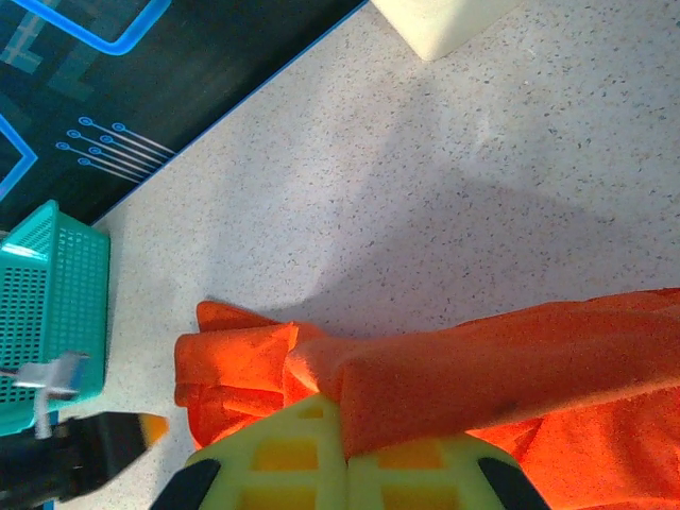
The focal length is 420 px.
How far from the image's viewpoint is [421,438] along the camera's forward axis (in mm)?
71

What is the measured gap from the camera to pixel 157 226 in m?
0.660

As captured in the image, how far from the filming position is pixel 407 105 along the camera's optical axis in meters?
0.419

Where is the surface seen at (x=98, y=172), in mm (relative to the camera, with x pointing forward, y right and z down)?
(701, -413, -147)

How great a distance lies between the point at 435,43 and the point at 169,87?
0.372m

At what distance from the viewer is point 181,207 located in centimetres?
63.0

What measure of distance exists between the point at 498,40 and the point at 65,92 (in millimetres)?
537

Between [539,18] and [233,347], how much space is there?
0.426 metres

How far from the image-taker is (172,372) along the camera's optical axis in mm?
568

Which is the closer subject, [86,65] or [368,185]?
[368,185]

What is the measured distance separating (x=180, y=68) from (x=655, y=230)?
549mm

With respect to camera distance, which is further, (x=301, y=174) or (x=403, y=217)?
(x=301, y=174)

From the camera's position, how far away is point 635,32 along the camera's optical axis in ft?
1.011

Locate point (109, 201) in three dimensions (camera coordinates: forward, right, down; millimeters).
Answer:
(777, -436, -109)

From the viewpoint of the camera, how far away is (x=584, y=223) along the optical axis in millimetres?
305

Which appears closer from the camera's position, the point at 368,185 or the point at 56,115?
the point at 368,185

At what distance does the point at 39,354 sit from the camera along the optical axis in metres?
0.585
